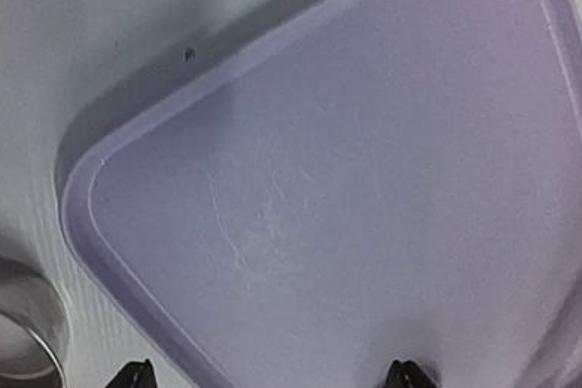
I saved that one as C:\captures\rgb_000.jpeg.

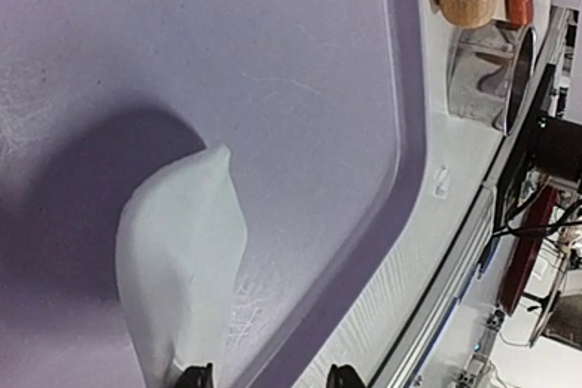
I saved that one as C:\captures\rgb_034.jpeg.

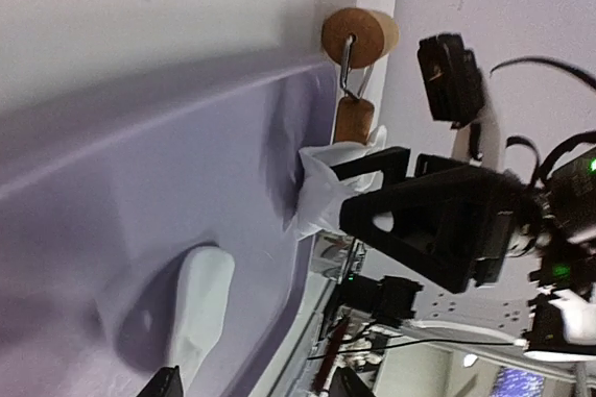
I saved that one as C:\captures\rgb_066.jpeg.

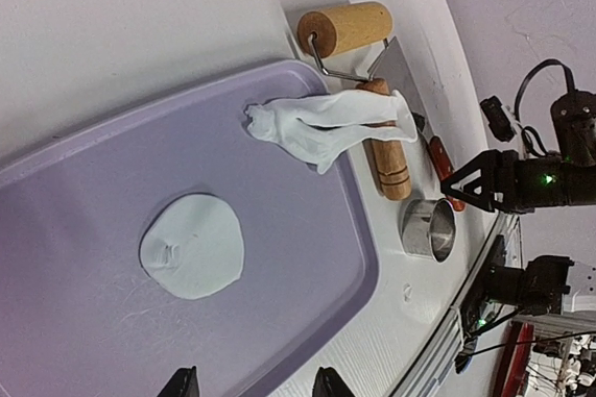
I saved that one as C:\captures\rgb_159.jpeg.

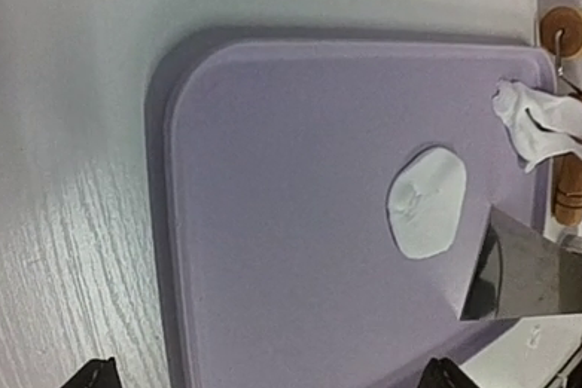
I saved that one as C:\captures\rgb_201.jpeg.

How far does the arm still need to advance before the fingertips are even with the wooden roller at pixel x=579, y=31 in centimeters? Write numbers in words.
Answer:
twenty-six centimetres
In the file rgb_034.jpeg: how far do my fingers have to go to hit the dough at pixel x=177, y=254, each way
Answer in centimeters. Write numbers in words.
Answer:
left by two centimetres, up by one centimetre, forward by three centimetres
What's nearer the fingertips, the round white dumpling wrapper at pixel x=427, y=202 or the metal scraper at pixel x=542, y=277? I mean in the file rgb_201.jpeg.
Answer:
the round white dumpling wrapper
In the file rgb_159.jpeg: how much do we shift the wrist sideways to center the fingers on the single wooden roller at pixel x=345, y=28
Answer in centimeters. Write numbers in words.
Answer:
right by six centimetres
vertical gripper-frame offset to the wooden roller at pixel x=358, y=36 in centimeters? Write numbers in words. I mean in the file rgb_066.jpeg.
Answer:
up by nine centimetres
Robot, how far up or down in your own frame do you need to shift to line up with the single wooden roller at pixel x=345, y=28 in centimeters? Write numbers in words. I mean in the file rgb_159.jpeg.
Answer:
up by ten centimetres
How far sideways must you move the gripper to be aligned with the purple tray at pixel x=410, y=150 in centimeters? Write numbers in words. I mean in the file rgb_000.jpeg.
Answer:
right by five centimetres
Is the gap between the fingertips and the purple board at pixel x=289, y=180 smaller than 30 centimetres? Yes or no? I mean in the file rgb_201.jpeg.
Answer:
yes
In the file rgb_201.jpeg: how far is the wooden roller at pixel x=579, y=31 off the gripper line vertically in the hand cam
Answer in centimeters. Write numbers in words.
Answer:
up by one centimetre
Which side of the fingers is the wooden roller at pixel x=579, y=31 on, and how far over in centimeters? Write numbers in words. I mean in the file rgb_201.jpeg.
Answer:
right by twenty-two centimetres
